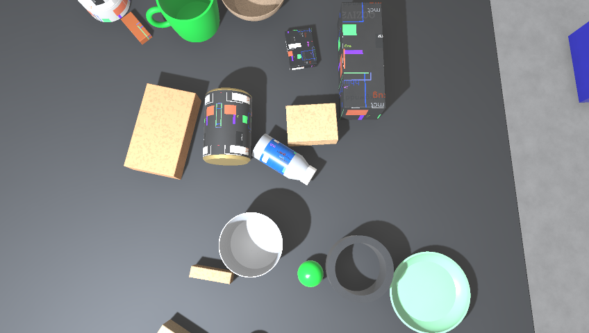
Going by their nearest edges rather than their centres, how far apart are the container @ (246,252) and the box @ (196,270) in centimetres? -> 1.1 centimeters
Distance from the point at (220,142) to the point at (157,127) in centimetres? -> 11.5 centimeters
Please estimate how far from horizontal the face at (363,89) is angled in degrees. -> 0 deg
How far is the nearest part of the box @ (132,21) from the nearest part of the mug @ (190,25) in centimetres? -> 1.9 centimeters
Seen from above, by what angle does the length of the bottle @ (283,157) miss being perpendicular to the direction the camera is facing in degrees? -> 32 deg
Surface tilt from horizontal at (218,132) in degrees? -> 13 deg
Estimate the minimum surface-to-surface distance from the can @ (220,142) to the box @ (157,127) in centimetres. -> 1.6 centimeters
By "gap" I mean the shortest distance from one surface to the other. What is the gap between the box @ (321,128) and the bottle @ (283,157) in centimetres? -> 0.5 centimeters
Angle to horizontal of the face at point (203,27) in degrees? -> 87 deg
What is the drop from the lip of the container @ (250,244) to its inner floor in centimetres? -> 7.1 centimeters
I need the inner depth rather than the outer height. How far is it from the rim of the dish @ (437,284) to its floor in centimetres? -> 1.6 centimeters
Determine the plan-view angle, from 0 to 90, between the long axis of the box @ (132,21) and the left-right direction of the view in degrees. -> 49 deg
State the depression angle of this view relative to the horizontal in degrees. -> 81 deg
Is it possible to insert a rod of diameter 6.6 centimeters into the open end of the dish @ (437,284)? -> Yep
